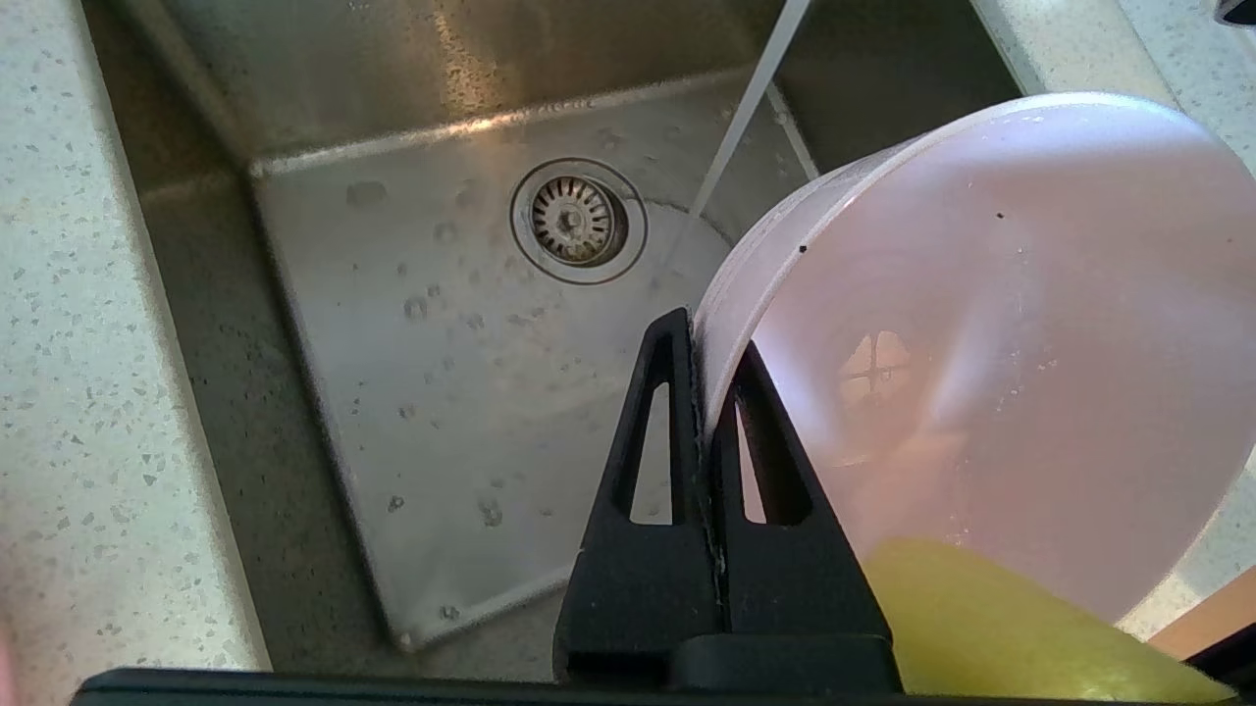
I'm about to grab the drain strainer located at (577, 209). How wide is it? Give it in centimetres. A gripper closing on the drain strainer located at (577, 209) needs an opening of about 11.5 centimetres.
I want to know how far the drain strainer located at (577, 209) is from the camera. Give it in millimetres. The range from the camera to the drain strainer located at (577, 209) is 541 millimetres.
